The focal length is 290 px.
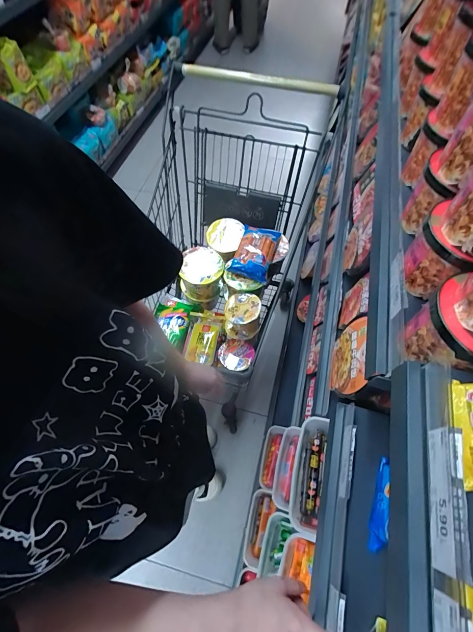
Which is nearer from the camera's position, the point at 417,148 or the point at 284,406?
the point at 417,148

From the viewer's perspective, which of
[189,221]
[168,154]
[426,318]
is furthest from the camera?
[189,221]

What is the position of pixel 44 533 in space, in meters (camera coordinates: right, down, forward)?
(-0.125, 0.141, 0.190)

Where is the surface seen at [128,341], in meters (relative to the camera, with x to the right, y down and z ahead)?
(-0.096, 0.022, 0.259)

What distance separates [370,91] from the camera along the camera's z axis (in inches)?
41.23

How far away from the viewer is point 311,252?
1396mm

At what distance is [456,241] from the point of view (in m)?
0.340

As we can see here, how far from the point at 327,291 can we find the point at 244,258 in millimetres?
385

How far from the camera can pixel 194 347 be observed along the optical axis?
867 millimetres

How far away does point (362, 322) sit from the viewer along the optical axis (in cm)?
58.6

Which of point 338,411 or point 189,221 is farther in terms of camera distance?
point 189,221

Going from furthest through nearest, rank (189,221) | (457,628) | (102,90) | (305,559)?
(102,90), (189,221), (305,559), (457,628)

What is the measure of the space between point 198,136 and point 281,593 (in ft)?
3.336

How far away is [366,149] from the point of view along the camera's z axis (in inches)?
36.62

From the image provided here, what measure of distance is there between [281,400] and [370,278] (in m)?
0.628

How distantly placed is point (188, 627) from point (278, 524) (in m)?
0.567

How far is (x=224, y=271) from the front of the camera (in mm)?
871

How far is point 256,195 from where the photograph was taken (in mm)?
951

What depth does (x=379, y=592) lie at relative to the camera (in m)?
0.387

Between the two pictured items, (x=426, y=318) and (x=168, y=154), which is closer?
(x=426, y=318)

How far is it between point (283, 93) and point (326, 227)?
2.119 feet

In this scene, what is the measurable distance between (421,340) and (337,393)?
29.4cm

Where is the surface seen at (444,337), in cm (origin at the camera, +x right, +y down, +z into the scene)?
(21.9, 2.3, 30.7)
